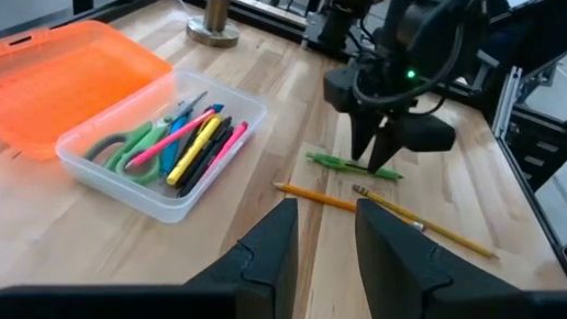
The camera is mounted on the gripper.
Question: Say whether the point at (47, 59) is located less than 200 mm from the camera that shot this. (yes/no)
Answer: no

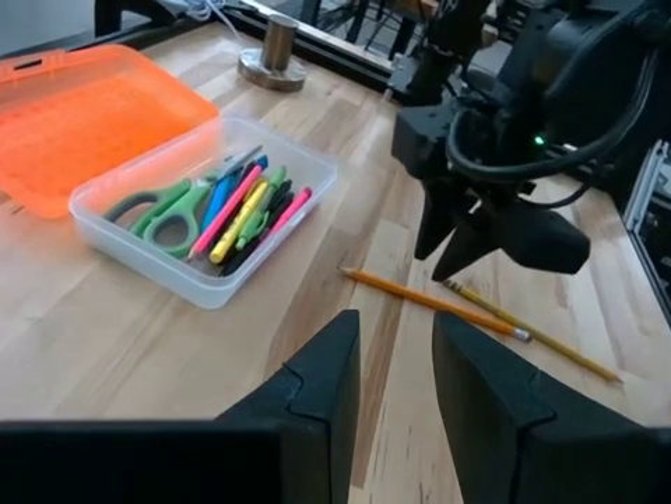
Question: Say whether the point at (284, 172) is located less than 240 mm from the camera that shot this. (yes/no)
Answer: no

